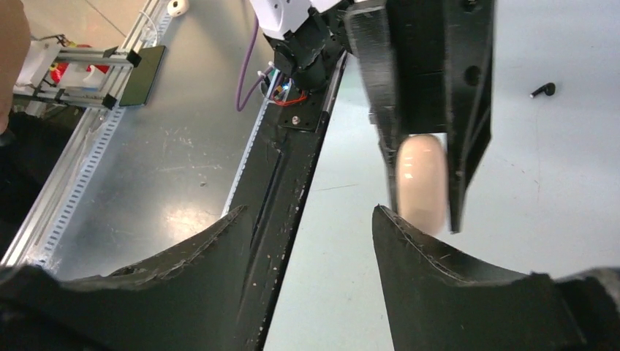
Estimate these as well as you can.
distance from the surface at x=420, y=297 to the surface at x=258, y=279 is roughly 16.4 inches
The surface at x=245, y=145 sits 22.2 inches from the camera.
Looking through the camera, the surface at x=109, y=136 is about 26.5 inches away.
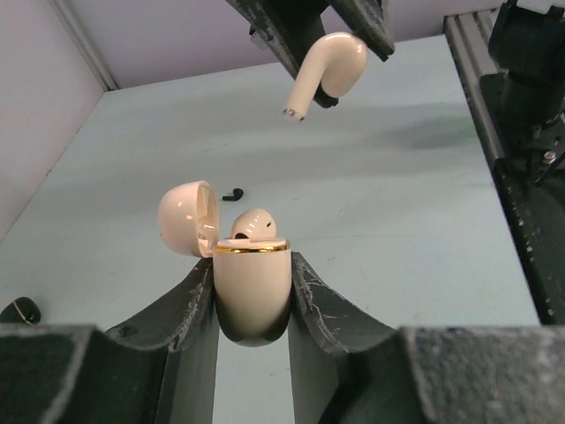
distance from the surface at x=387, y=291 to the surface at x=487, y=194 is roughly 6.6 inches
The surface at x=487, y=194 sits 17.4 inches from the camera.
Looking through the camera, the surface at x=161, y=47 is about 31.2 inches away.
